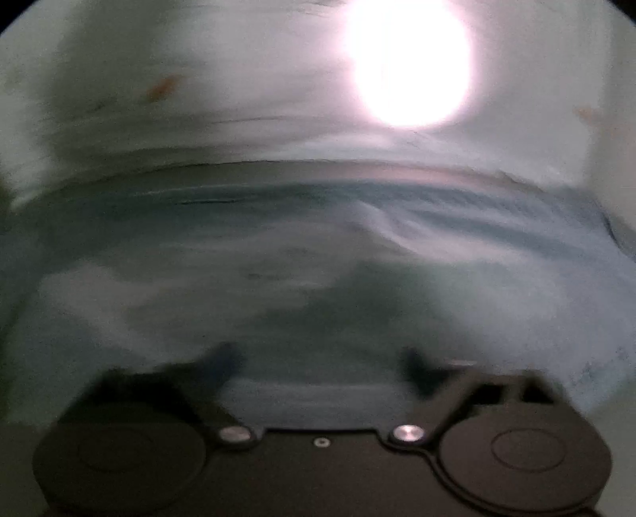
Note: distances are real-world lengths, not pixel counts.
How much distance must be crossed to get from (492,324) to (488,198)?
0.284m

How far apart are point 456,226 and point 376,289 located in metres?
0.161

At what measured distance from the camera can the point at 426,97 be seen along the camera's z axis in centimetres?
41.3

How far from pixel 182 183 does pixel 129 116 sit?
21.5 centimetres

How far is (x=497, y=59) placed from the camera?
350 mm

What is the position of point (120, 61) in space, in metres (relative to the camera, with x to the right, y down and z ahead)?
(-0.381, -0.396, 0.336)

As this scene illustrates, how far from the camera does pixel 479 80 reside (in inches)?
15.04

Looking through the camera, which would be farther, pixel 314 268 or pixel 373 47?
pixel 373 47

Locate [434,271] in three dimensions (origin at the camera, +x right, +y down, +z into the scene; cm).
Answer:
(9.3, -0.3, 24.4)

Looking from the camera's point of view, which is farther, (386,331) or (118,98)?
(118,98)

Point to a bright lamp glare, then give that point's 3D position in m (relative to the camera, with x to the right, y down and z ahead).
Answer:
(410, 60), at (0.136, -0.347, 0.373)

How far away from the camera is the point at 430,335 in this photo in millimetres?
185

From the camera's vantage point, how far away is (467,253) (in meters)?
0.271

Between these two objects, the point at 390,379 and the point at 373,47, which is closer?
the point at 390,379

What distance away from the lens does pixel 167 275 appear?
0.225 meters

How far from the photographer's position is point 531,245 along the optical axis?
29.4 cm

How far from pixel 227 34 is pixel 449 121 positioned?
0.405m

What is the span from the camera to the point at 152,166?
47.3 cm
